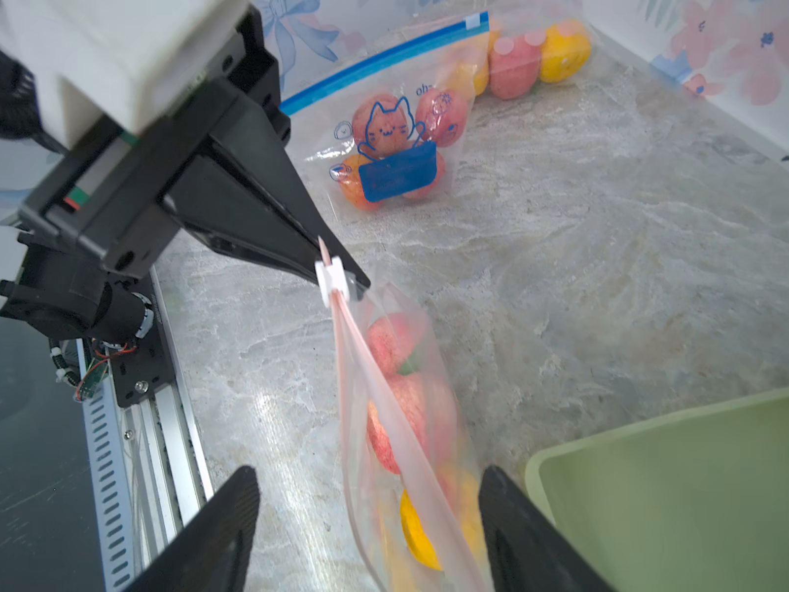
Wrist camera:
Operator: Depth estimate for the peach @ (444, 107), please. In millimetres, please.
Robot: 354 millimetres.
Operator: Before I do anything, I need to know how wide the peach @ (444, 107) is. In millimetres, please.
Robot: 59 millimetres.
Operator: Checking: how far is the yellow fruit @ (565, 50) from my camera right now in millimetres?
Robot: 412 millimetres.
